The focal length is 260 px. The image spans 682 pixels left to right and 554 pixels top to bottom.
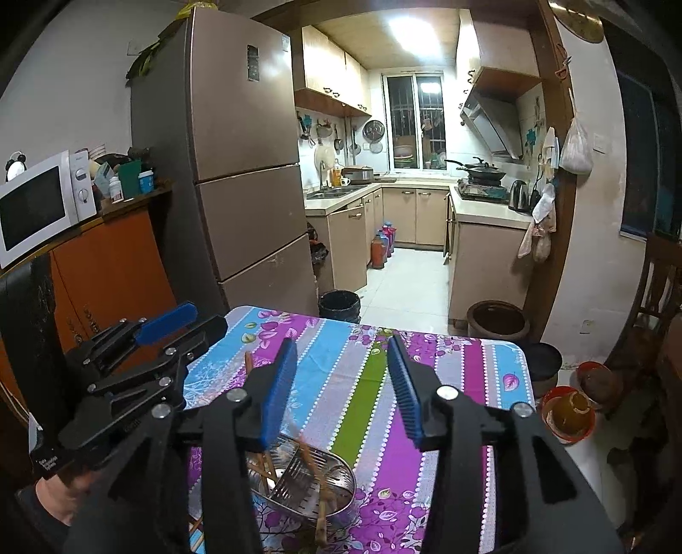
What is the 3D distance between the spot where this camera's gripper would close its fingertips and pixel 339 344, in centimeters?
44.7

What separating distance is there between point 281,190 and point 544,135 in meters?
1.47

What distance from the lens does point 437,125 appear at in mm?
2744

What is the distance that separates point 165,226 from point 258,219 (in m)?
0.41

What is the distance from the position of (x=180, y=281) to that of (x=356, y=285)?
1.38 metres

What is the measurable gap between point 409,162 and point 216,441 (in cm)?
354.6

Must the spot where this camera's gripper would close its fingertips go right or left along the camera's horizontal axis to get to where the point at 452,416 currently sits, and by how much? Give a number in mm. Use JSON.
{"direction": "right", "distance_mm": 34}

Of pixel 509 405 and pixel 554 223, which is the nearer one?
pixel 509 405

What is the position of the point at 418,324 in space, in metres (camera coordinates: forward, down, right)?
(1.776, 0.297, 0.536)

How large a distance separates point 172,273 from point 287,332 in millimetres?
751

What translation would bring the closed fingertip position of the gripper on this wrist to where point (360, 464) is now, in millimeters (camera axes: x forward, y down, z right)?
(187, 232, 26)

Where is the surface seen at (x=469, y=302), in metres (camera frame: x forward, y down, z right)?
(1.551, 0.135, 0.827)

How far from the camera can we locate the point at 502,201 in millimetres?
1626

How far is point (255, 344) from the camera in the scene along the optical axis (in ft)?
1.91

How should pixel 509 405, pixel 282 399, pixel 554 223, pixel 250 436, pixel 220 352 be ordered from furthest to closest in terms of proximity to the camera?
pixel 554 223 > pixel 220 352 > pixel 509 405 > pixel 282 399 > pixel 250 436

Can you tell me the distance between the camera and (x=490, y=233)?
1.28m

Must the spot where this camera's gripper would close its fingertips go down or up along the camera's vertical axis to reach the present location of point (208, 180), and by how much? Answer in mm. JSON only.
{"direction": "up", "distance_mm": 361}

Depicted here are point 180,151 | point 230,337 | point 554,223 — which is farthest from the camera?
point 554,223

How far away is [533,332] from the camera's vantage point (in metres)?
1.24

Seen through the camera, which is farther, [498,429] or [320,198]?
[320,198]

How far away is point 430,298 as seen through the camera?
205.8cm

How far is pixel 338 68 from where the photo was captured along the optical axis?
180.0 cm

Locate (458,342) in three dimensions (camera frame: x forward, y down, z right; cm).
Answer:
(52.9, 13.4, 25.8)

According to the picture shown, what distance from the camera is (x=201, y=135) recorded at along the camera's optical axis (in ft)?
2.09

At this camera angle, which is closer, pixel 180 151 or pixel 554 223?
pixel 180 151

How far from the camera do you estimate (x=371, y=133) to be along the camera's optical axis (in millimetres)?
2929

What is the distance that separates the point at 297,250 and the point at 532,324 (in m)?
1.41
